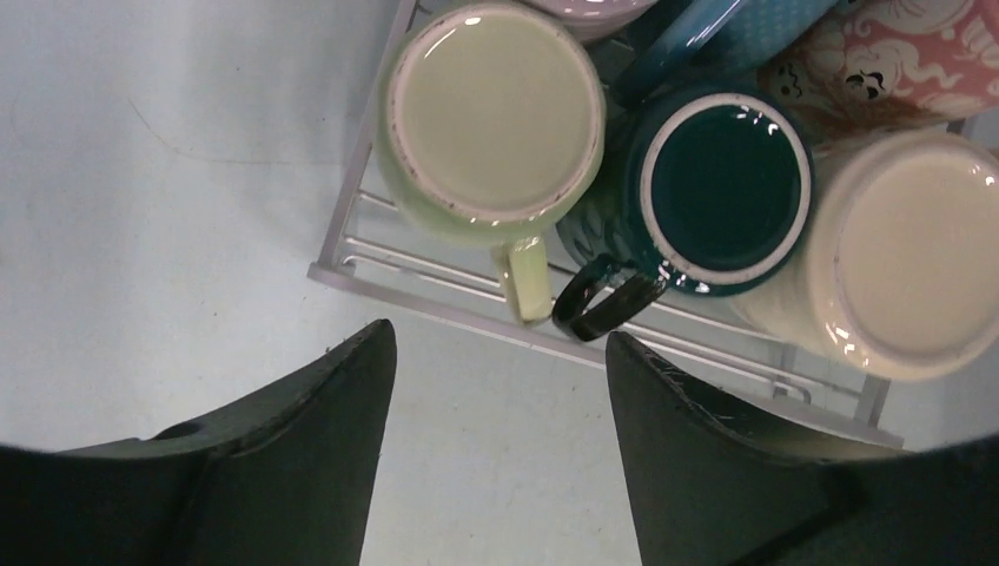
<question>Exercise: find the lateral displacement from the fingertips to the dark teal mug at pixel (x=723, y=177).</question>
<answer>right 0.085 metres</answer>
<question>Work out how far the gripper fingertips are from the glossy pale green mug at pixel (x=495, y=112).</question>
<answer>0.079 metres</answer>
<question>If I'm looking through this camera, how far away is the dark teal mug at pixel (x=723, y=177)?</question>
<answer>0.188 metres</answer>
